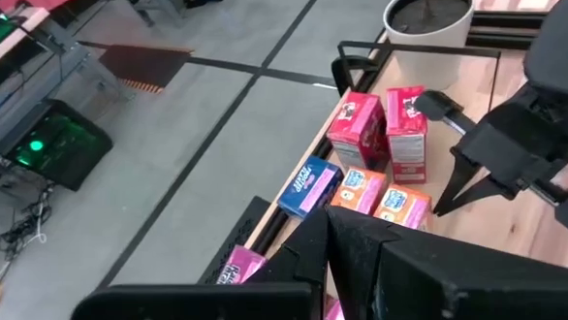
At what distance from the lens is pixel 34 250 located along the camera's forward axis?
2069mm

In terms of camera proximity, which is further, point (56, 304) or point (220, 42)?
point (220, 42)

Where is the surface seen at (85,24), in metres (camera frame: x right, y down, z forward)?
(-2.449, -1.672, 3.974)

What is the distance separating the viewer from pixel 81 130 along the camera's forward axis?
2.202m

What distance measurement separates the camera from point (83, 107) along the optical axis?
263.1 centimetres

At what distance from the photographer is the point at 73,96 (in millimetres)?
2667

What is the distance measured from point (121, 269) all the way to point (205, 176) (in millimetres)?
665

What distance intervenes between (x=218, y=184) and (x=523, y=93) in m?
1.643

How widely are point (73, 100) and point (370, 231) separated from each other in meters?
3.156

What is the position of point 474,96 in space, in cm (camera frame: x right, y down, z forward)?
(32.0, -10.7, 51.4)

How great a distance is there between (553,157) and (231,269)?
1.017ft

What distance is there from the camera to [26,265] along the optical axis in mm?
2021

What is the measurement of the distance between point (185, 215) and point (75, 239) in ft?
2.674

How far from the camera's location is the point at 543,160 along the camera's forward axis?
0.213 metres

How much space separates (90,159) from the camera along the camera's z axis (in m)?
2.267

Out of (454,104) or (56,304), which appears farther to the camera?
(56,304)

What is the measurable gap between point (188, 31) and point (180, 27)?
18.0 cm

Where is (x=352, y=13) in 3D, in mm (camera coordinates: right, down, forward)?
(477, -1021, 2180)

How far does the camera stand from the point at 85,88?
8.929 feet

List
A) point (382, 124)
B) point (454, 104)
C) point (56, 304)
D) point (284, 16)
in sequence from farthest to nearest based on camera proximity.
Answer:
point (284, 16)
point (56, 304)
point (382, 124)
point (454, 104)

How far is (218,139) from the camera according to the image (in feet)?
6.507

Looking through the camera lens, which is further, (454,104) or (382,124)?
(382,124)

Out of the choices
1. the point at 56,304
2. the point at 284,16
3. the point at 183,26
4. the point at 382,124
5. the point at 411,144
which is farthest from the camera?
the point at 183,26
